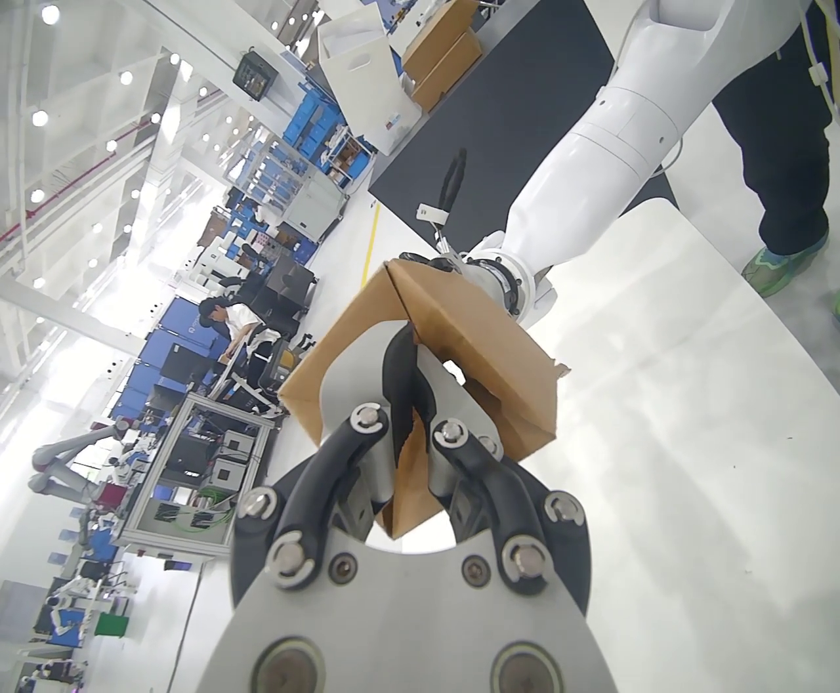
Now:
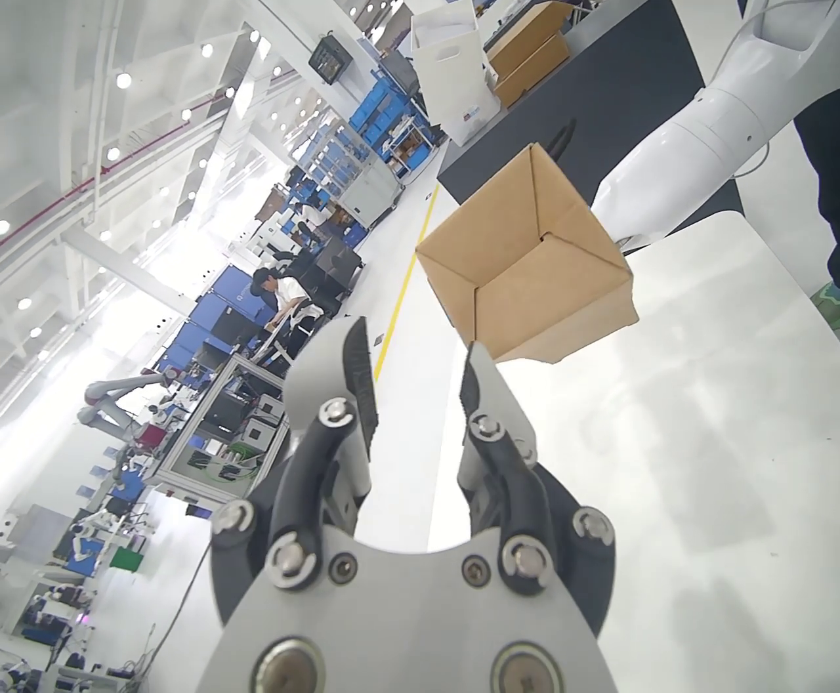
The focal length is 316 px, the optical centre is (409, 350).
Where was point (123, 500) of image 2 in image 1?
[97, 563]
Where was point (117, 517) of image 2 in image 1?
[94, 582]
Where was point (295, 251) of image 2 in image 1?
[243, 274]
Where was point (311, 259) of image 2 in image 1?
[261, 281]
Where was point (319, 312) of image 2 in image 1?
[275, 336]
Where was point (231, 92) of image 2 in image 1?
[156, 117]
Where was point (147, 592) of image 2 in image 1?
[139, 655]
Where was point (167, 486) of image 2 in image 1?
[136, 546]
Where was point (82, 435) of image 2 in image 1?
[40, 502]
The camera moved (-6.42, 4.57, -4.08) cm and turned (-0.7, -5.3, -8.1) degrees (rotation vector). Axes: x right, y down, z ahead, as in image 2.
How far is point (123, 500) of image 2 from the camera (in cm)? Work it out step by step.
Same point in image 1: (97, 563)
Lens distortion: too large to triangulate
Depth by eye ≈ 585.9 cm
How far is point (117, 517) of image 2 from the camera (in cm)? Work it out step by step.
Same point in image 1: (94, 582)
Lens distortion: too large to triangulate
Depth by eye ≈ 565.9 cm
